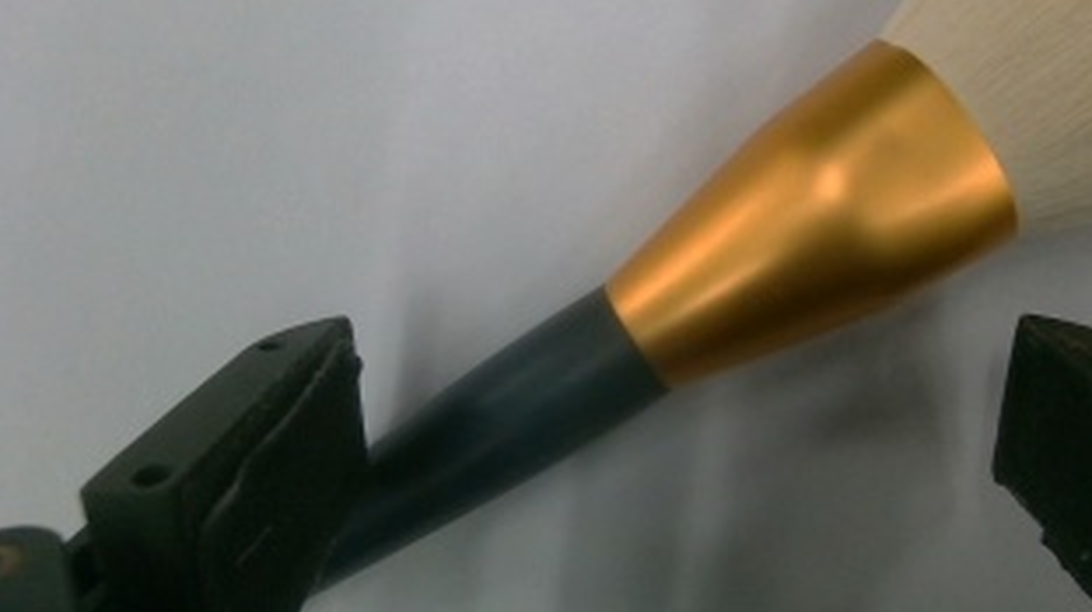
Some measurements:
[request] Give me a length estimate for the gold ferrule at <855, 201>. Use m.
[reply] 0.045 m
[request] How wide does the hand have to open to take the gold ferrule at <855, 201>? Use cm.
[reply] 2.5 cm
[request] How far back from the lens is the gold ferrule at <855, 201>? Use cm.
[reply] 8.7 cm
